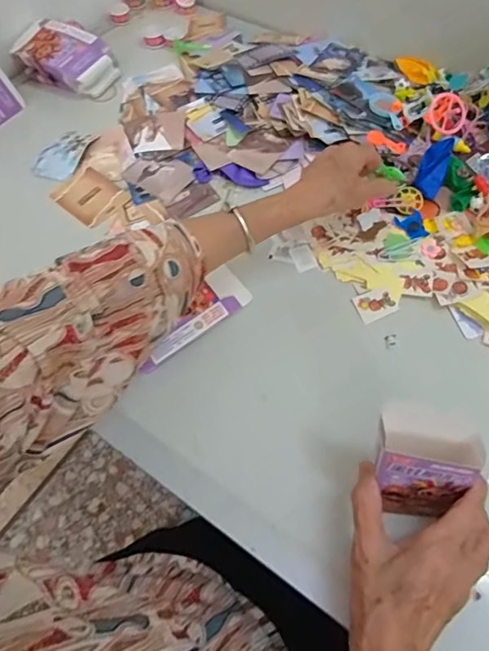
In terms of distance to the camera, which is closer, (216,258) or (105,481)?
(216,258)

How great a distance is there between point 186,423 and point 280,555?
134 mm

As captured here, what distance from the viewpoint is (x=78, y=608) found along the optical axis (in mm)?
306

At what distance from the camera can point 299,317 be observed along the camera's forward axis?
50.0 centimetres

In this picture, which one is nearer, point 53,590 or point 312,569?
point 53,590

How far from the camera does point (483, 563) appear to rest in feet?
1.170

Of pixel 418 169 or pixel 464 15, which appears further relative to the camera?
pixel 464 15

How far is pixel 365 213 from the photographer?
52.5 centimetres

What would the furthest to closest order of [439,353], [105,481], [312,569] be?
1. [105,481]
2. [439,353]
3. [312,569]

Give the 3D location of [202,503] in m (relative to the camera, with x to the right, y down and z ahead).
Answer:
(-0.031, 0.142, 0.440)

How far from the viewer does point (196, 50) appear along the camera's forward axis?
71.1 centimetres

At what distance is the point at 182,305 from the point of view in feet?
1.344

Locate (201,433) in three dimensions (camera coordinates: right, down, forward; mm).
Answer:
(-35, 92, 466)

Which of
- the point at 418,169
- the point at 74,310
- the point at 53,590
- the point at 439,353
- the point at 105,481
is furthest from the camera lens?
the point at 105,481

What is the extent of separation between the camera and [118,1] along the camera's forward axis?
76.3 cm

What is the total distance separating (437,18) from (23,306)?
0.659 meters

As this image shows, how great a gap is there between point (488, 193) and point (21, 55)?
0.673 m

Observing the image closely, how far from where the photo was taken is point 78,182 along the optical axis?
610 millimetres

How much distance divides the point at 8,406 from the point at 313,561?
0.823 ft

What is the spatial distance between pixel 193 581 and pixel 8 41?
2.536 feet

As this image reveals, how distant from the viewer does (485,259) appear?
47.9 cm

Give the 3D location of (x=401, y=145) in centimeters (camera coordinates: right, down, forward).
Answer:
(19.2, -22.0, 54.5)

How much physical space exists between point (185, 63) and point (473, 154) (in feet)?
1.499
